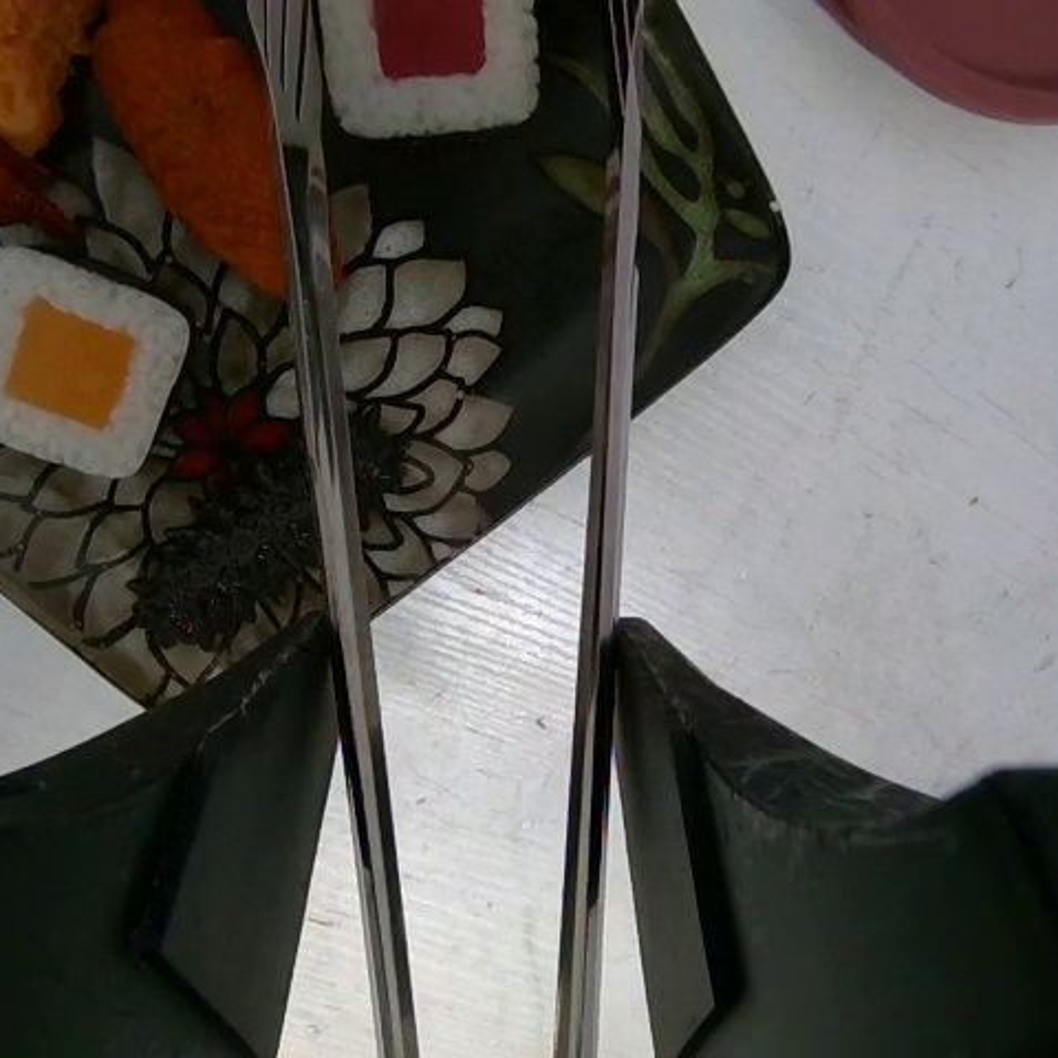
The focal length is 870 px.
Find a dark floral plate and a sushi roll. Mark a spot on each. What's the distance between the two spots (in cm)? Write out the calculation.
Dark floral plate: at (470, 232), depth ~ 20.1 cm
Sushi roll: at (417, 67), depth ~ 16.7 cm
Offset across the image ~ 2.2 cm
Depth offset = 20.1 - 16.7 = 3.4 cm
Straight-line distance = sqrt(offset across the image**2 + depth offset**2) = sqrt(2.2**2 + 3.4**2) = 4.0 cm
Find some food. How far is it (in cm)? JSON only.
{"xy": [9, 49], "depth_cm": 16.0}
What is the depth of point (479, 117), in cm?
17.7
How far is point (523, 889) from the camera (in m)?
0.279
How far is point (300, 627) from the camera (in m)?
0.135
